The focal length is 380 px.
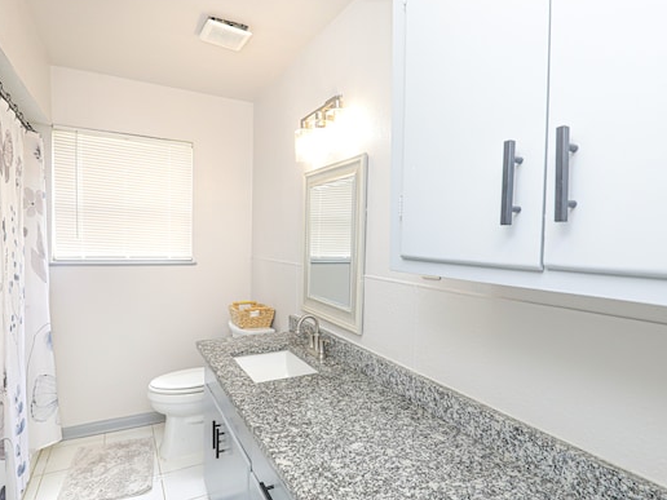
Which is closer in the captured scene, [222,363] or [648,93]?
[648,93]

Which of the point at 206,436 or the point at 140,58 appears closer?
the point at 206,436

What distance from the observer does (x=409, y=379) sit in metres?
1.36

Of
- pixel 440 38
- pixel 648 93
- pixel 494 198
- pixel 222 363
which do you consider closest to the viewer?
pixel 648 93

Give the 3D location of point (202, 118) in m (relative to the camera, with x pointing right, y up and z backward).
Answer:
(-0.98, 0.98, -2.88)

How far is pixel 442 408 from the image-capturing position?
1.21 meters

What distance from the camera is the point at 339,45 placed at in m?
1.84

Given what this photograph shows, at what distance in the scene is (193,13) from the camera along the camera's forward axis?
1850mm

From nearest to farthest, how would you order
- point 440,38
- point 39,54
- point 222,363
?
point 440,38 → point 222,363 → point 39,54

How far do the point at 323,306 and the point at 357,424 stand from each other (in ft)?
2.74

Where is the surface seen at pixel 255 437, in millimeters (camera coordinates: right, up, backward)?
(-228, -550, -1105)

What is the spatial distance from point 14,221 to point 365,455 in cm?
193

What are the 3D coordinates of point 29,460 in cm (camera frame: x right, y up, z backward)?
(-155, -108, -193)

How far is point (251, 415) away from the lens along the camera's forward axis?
120cm

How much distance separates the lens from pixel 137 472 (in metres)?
2.21

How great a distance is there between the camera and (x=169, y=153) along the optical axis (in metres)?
2.80

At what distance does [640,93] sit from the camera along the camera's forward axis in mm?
549

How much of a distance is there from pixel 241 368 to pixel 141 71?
2081 millimetres

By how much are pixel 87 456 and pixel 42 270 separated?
1.19 meters

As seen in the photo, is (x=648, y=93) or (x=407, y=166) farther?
(x=407, y=166)

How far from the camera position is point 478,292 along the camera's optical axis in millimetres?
1132

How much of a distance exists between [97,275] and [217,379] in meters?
1.60

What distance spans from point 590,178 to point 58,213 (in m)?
2.93
